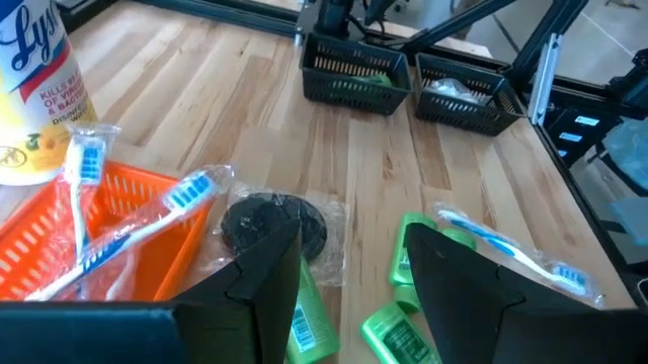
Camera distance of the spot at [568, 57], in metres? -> 2.848 m
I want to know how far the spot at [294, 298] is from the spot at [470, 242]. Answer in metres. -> 0.276 m
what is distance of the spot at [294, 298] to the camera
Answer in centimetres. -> 9.2 cm
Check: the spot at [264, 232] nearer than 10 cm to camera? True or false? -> false
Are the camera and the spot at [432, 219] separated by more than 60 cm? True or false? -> false
